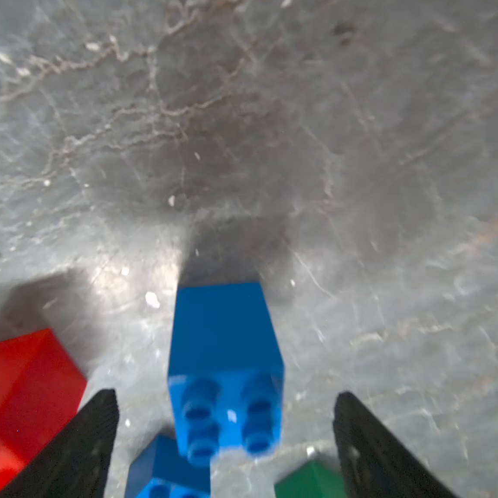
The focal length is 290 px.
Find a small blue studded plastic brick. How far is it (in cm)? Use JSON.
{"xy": [226, 374], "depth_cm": 7.9}
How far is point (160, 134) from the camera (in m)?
0.087
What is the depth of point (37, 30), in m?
0.074
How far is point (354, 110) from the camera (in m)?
0.088
